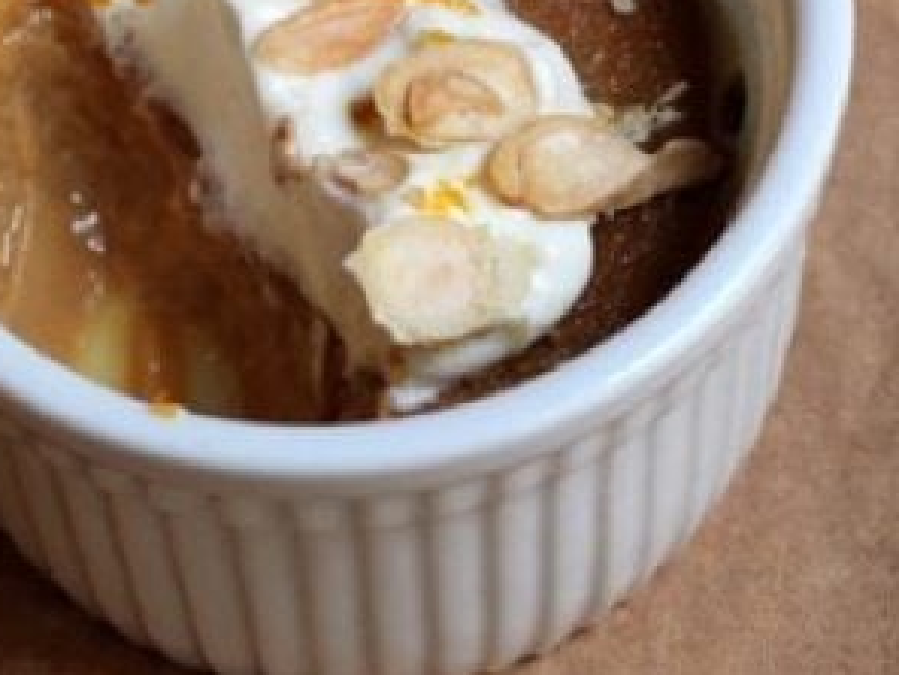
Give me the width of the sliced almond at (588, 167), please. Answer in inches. Close to 0.3 in.
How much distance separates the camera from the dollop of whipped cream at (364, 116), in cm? Somewhere near 39.5 cm.
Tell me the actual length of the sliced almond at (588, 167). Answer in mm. Around 20 mm, longest side.
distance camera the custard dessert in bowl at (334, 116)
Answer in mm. I'd say 394 mm.
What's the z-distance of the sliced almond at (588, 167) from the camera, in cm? Somewhere near 39.1 cm.
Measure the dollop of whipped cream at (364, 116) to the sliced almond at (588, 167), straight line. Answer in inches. It's about 0.8 in.
